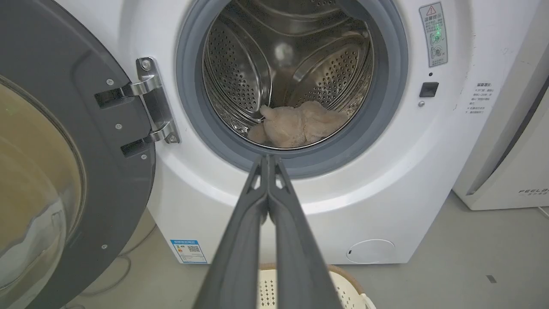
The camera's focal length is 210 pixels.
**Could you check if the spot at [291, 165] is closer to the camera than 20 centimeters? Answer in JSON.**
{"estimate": false}

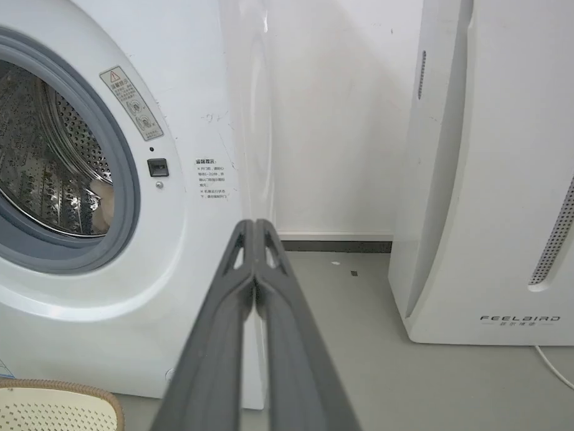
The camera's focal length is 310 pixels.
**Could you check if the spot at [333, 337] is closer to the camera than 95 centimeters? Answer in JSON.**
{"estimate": true}

